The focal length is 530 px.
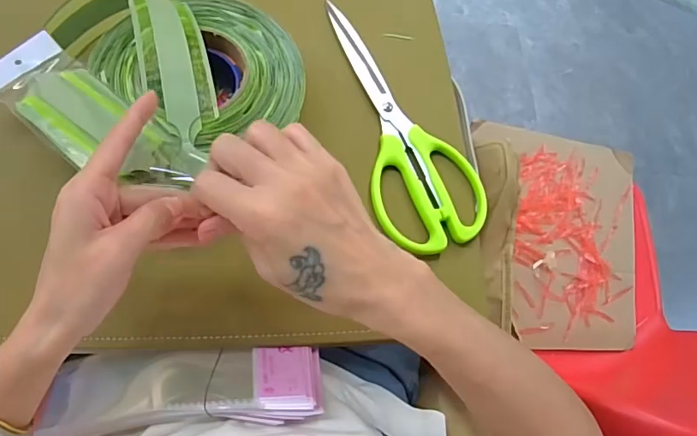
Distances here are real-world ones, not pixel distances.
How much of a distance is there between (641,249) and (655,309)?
9.2cm

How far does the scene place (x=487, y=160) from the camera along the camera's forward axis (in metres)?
0.473

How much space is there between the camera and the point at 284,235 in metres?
0.254

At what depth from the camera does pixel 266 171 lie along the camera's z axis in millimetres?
262

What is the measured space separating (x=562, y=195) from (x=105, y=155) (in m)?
0.592

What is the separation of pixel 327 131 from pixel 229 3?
0.439 ft

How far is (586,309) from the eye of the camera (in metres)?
0.661

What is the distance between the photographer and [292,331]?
0.377m

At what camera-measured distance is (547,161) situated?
2.232 feet

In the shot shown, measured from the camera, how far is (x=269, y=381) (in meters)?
0.334

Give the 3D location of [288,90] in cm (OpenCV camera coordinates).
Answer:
(-4.3, -9.3, 37.6)

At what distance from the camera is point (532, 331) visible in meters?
0.646

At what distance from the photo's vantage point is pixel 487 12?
3.717 ft

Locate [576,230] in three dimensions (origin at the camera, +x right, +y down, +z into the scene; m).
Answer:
(0.314, 0.012, 0.676)

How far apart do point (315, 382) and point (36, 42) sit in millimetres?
337

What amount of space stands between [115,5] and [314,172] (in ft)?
0.861

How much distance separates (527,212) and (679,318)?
749mm

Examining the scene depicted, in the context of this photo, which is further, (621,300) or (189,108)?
(621,300)

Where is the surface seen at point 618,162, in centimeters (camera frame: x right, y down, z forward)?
(40.6, -8.7, 71.1)
